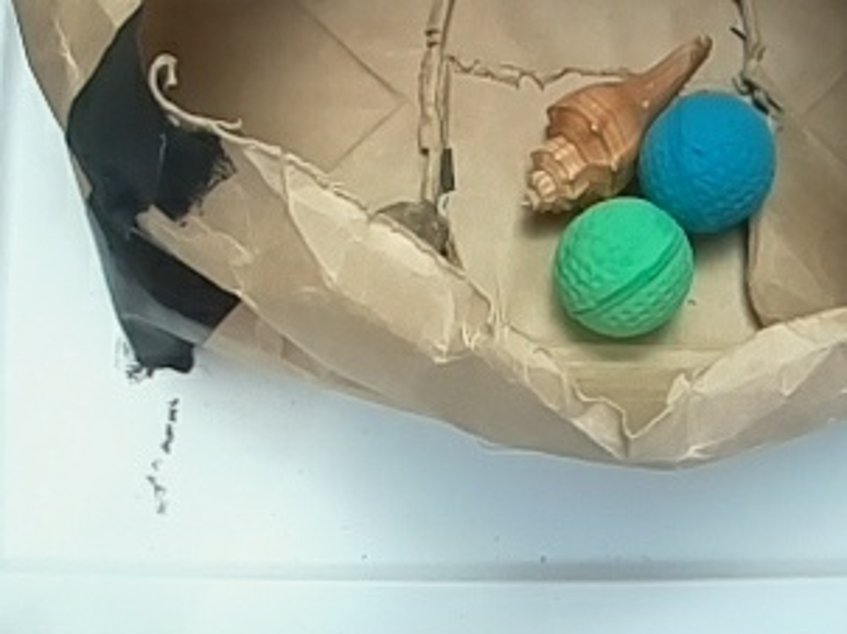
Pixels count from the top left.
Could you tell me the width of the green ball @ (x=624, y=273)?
About 3.8cm.
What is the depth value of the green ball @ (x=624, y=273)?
Roughly 25.6cm from the viewpoint.
